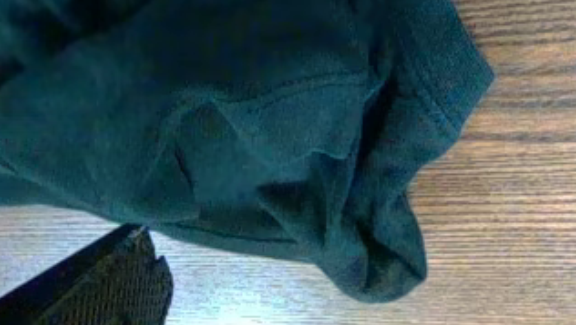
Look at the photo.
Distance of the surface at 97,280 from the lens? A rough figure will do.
82 millimeters
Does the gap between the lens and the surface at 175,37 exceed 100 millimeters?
yes
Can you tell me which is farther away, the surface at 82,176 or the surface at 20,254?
the surface at 20,254
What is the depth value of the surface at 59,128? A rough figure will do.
227 millimeters
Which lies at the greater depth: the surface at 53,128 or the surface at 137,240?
the surface at 53,128
